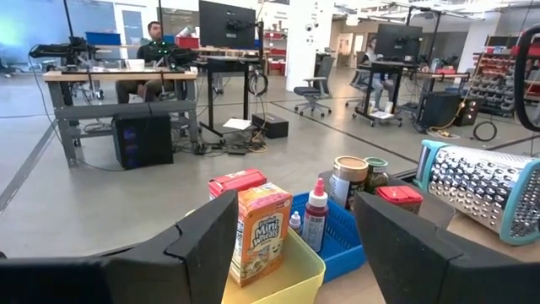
1. need to line up on the red-capped bottle at (315, 214), how much each way
(A) right 5.3cm / up 16.3cm
(B) left 5.3cm / down 16.3cm
(C) right 5.3cm / down 16.3cm
(D) left 5.3cm / up 16.3cm
(C) right 5.3cm / down 16.3cm
2. How far is the red-capped bottle at (315, 214) beyond where the jaws currently end, along the gripper axis?
(A) 25.0cm
(B) 42.2cm
(A) 25.0cm
3. From the hand camera, give the orange cereal box at (265, 202)'s vertical offset from the gripper centerline.
(A) down 11.1cm
(B) up 11.1cm
(A) down 11.1cm
4. Along the approach direction, how far must the gripper still advance to reach the orange cereal box at (265, 202)?
(A) 10.7cm
(B) 19.2cm
(C) 6.0cm
(D) 3.3cm
(B) 19.2cm
5. Is the spice jar at (377, 165) within a radius of 60cm around the gripper fingertips?
(A) No
(B) Yes
(B) Yes
6. The gripper must shift which way to line up with the blue tray at (342, 254), left or right?
(A) left
(B) right
(B) right
